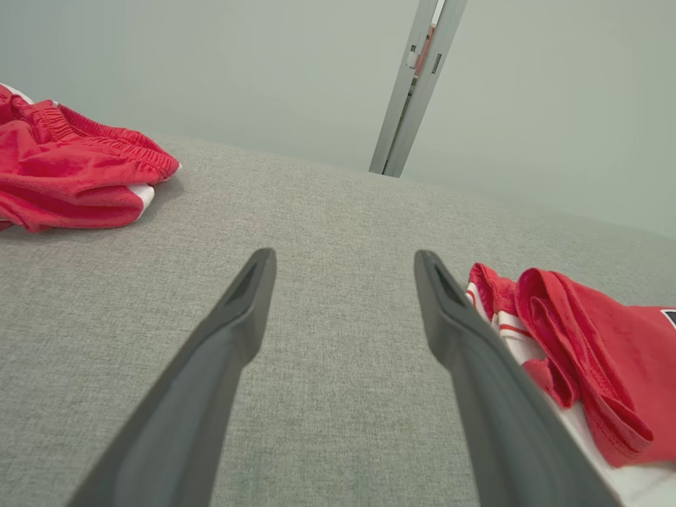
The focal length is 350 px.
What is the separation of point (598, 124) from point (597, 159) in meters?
0.087

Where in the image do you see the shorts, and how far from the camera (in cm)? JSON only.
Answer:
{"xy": [17, 177], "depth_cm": 20.5}

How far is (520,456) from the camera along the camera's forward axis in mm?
55

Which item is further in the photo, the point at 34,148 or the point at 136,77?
the point at 136,77

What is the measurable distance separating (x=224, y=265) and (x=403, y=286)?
133 millimetres

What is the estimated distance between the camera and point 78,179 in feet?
0.682

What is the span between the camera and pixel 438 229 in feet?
1.137

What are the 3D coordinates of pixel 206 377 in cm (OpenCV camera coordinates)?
(-2.6, 2.4, 6.7)

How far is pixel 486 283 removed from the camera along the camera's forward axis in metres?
0.254

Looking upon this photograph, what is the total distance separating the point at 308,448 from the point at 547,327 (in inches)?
6.30

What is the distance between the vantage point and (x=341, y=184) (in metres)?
0.387

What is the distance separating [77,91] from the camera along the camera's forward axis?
0.621 metres

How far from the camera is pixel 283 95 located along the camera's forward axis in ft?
2.134

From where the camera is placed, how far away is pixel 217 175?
0.336 m

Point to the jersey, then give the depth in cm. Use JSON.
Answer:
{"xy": [624, 380], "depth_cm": 20.3}

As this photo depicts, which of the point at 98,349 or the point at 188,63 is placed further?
the point at 188,63

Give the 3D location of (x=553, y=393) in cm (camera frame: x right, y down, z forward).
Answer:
(11.8, 7.7, 18.9)

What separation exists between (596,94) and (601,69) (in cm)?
4.9

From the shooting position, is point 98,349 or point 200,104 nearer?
point 98,349
